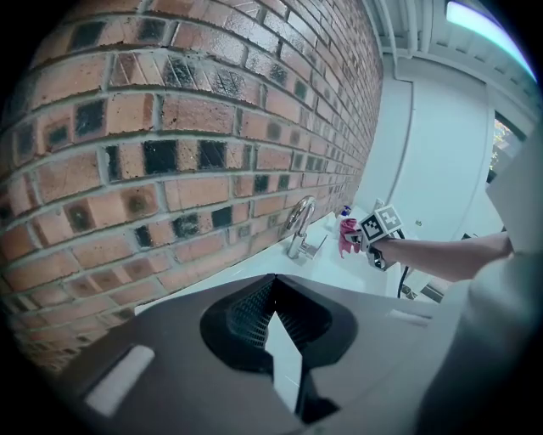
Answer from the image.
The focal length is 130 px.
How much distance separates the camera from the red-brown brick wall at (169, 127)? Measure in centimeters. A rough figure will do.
The red-brown brick wall at (169, 127) has a depth from the camera of 12 centimeters.
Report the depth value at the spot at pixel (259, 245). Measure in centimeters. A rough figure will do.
The range from the camera to the spot at pixel (259, 245) is 39 centimeters.
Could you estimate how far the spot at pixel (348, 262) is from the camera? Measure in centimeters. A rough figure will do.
Seen from the camera, the spot at pixel (348, 262) lies at a depth of 53 centimeters.
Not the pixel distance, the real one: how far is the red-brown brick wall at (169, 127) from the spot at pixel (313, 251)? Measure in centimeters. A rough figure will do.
Measured point to point, the red-brown brick wall at (169, 127) and the spot at pixel (313, 251) are 46 centimeters apart.
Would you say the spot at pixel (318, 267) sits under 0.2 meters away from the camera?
nope
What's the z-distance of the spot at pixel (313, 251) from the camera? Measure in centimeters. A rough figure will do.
Along the camera's viewing axis, the spot at pixel (313, 251) is 41 centimeters out.
